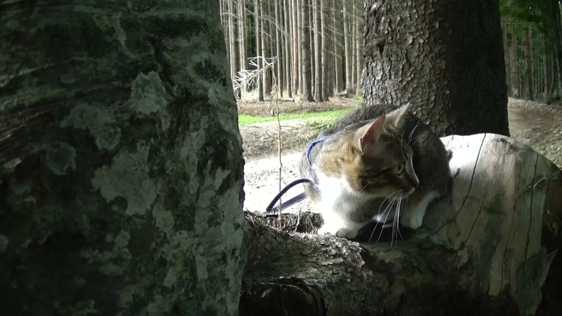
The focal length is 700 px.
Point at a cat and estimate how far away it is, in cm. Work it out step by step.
Position in the image: (375, 170)
Opposite edges: (305, 190), (450, 152)
Size in the image = √((450 - 305)² + (190 - 152)²) = 150 px
Physical size ≈ 29.0 cm
Depth = focal length · physical size / size in the image = 700 · 29.0 / 150 = 135.3 cm
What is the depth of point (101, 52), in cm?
91.1
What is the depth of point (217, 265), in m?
0.969
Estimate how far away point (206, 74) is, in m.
0.956
